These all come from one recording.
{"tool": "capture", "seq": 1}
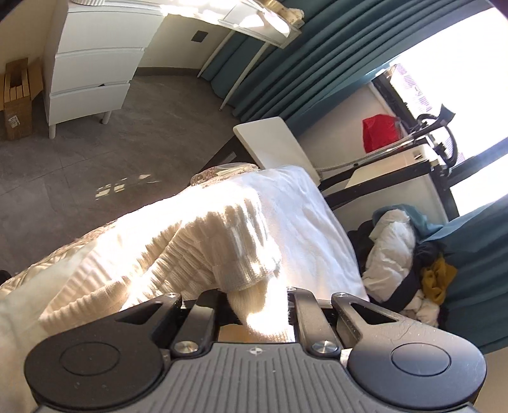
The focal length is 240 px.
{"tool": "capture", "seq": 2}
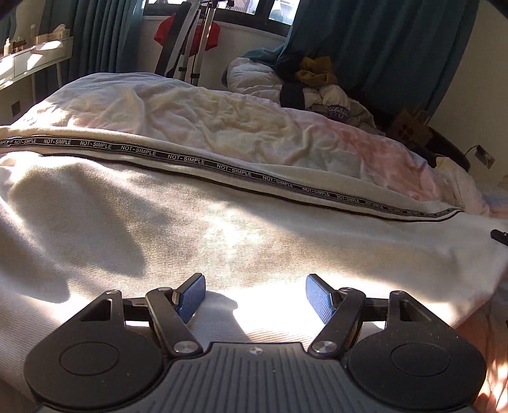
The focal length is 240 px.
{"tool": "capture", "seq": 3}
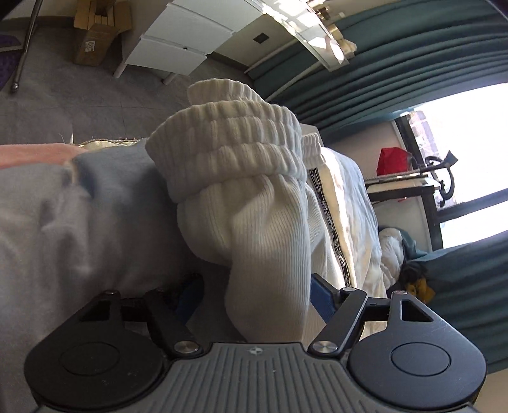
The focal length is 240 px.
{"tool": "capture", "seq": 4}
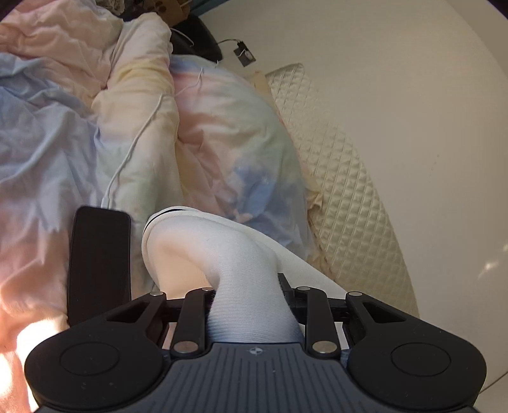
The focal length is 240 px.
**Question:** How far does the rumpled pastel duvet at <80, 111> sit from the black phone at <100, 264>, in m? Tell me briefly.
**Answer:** Straight line: 0.258 metres.

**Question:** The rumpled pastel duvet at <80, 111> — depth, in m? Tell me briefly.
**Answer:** About 0.276 metres from the camera.

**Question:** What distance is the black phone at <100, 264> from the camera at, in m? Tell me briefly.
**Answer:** 0.224 metres, roughly.

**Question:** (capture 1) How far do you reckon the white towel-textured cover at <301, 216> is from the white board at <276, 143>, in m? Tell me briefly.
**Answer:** Best guess: 0.624 metres.

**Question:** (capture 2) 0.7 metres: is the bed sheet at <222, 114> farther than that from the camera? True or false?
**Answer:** false

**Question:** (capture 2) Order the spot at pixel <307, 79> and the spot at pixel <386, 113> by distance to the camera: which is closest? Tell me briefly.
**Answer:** Closer: the spot at pixel <307, 79>

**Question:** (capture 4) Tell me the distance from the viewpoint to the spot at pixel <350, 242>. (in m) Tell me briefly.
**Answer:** 0.978 metres, roughly.

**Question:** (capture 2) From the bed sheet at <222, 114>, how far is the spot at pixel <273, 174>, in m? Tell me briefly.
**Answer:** approx 0.226 metres

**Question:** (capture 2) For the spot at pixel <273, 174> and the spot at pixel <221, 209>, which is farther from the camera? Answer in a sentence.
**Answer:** The spot at pixel <273, 174> is farther.

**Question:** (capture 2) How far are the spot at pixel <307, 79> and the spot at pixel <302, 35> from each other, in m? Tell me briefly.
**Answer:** Close to 0.404 metres.

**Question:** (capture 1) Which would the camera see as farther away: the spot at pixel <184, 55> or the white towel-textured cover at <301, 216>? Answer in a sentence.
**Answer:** The spot at pixel <184, 55> is further away.

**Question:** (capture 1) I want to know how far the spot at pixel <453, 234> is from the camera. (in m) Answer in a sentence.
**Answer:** I'd estimate 0.994 metres.

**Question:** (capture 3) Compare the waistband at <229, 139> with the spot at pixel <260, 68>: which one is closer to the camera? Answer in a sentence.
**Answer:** The waistband at <229, 139> is closest.

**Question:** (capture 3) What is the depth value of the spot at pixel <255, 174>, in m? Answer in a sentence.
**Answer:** It's about 0.102 metres away.

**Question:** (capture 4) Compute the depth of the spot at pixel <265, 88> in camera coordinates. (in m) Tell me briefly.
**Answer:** Maybe 1.040 metres.

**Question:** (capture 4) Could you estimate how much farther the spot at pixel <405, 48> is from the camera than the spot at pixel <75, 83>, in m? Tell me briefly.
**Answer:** 0.662 metres more distance.

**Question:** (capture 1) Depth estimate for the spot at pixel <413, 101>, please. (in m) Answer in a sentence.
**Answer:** Its depth is about 1.100 metres.

